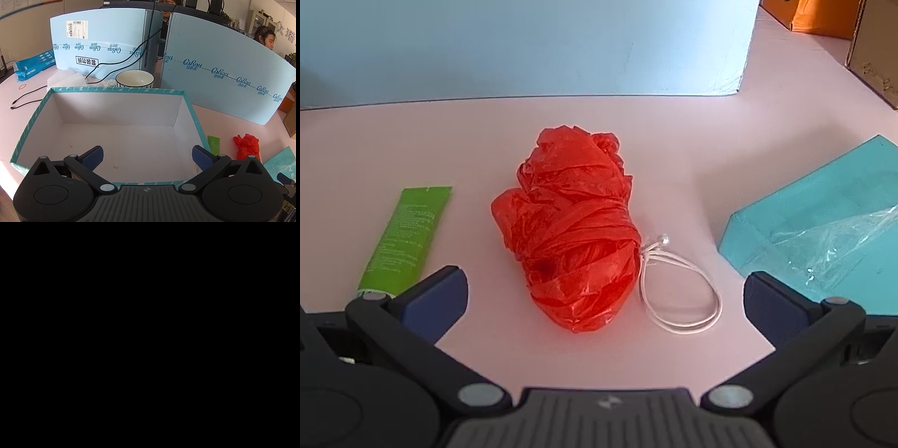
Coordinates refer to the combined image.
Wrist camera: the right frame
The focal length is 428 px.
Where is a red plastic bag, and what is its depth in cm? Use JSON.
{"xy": [570, 242], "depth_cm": 19.2}
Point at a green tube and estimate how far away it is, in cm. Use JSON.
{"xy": [410, 236], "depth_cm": 23.3}
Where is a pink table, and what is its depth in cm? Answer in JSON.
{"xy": [802, 144], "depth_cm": 35.0}
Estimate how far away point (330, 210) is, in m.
0.26
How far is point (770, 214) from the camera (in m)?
0.23
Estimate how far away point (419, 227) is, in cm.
24.0
